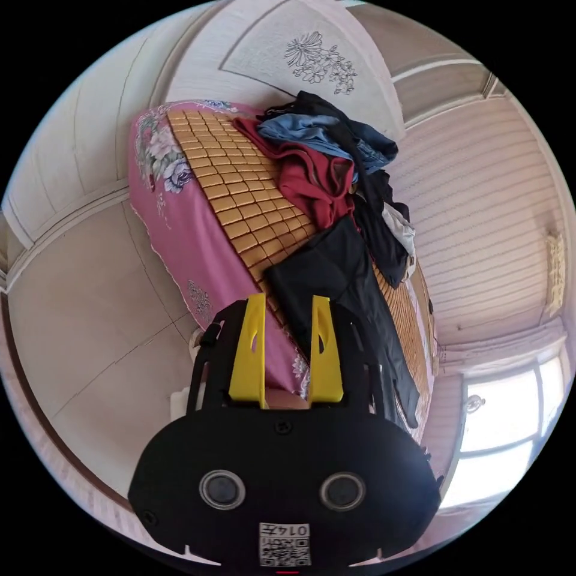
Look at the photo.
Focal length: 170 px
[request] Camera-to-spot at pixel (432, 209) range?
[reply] Around 1.074m.
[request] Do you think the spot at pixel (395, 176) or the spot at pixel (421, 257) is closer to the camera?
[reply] Looks like the spot at pixel (395, 176).
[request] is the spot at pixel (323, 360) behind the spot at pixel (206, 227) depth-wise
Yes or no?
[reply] No
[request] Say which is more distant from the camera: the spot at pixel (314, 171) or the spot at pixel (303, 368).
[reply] The spot at pixel (314, 171) is further.
